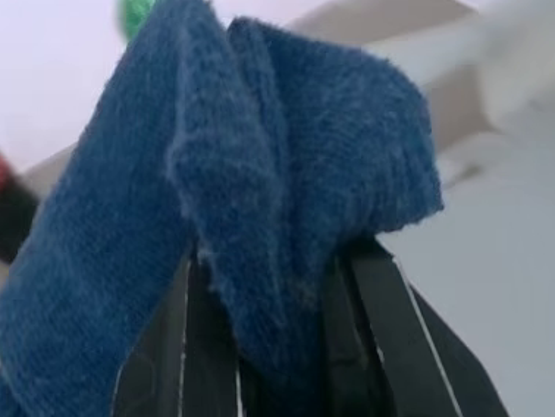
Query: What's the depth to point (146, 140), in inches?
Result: 4.0
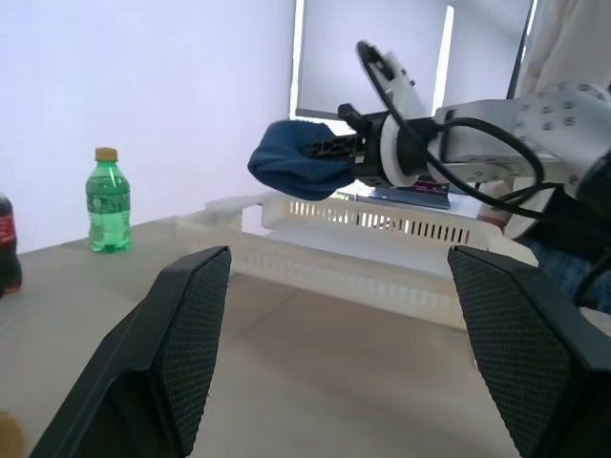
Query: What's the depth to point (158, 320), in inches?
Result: 2.6
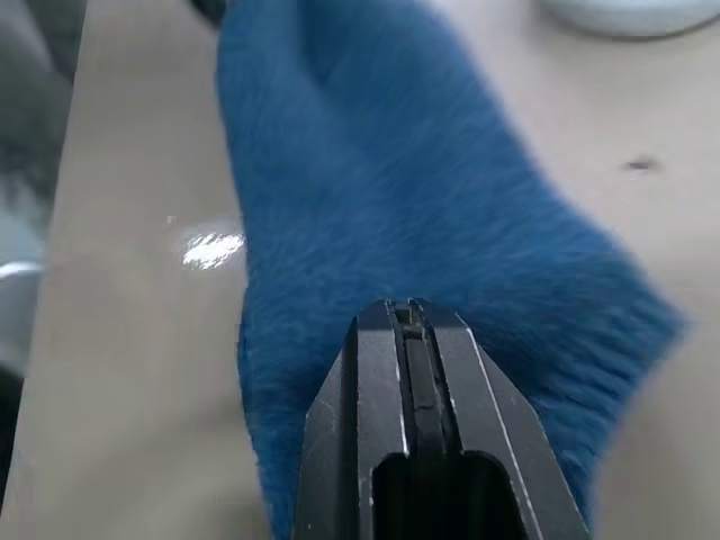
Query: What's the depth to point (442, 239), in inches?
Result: 4.2
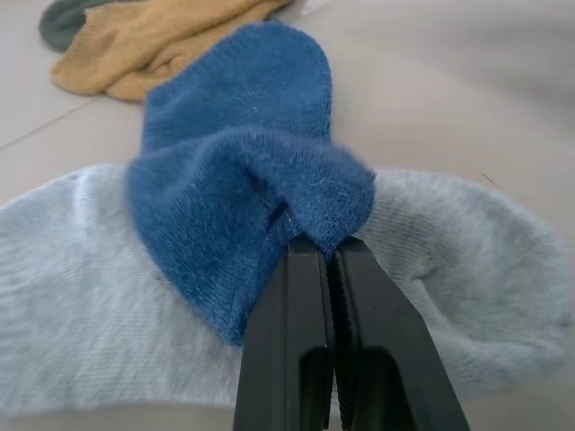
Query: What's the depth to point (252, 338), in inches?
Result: 2.4
